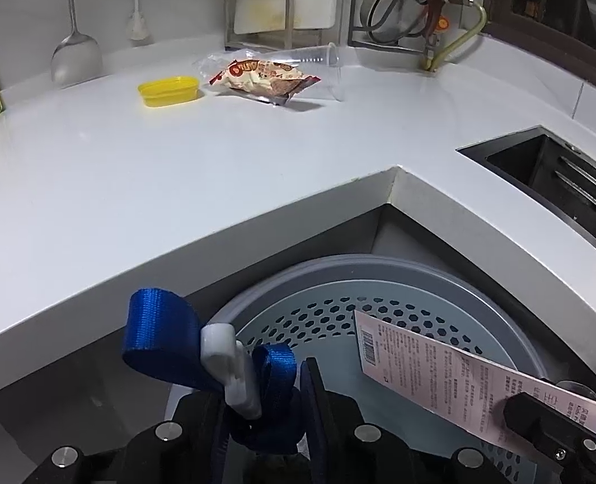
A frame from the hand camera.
the white clip near x=234, y=369 depth estimate ... 82 millimeters
farther from camera (the worktop near x=100, y=198 vs the surface at x=406, y=323) ... The surface at x=406, y=323
range the worktop near x=100, y=198 to the surface at x=261, y=441 ... 180 millimeters
nearer the camera, the surface at x=455, y=280 or the surface at x=494, y=251 ... The surface at x=494, y=251
depth at the bin near x=520, y=349 ... 216 millimeters
the surface at x=261, y=441 or the surface at x=76, y=461 in front ... The surface at x=76, y=461
